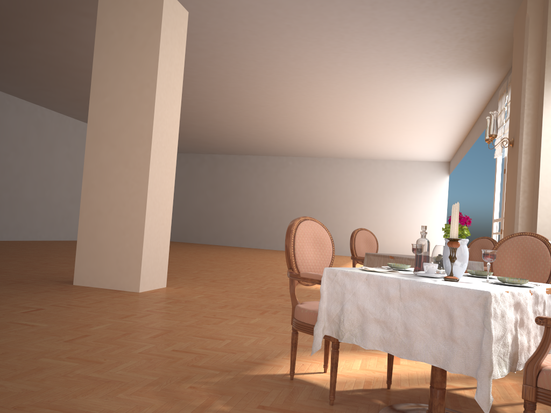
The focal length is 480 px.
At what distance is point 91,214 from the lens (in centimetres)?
574

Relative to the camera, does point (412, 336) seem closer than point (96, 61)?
Yes

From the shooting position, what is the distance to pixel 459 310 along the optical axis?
5.60 ft

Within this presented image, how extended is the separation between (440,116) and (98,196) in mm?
9222

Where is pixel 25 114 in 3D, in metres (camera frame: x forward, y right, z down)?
(13.61, -7.14, -2.78)

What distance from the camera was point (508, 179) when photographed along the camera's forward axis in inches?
205

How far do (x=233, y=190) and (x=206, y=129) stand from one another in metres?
5.40

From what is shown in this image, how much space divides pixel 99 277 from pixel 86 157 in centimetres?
146

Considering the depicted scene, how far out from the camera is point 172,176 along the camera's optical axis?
20.1ft

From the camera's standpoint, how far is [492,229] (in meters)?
8.61

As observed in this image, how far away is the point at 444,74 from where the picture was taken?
355 inches

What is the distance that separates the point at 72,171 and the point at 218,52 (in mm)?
9083

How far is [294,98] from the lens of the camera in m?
11.4

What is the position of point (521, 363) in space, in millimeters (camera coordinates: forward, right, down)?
(1803, 930, 571)

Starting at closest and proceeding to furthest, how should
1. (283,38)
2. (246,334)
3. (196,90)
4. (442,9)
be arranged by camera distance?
1. (246,334)
2. (442,9)
3. (283,38)
4. (196,90)

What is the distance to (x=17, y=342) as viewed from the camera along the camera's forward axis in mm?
3033

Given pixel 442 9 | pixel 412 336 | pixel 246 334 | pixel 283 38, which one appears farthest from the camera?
pixel 283 38

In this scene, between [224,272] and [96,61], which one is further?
[224,272]

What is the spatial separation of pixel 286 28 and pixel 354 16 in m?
1.13

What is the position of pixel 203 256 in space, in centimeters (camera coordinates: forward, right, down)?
(1279, -194, 118)

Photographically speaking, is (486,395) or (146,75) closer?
(486,395)

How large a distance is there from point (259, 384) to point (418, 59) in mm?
7295

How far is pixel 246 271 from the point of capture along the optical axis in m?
9.15
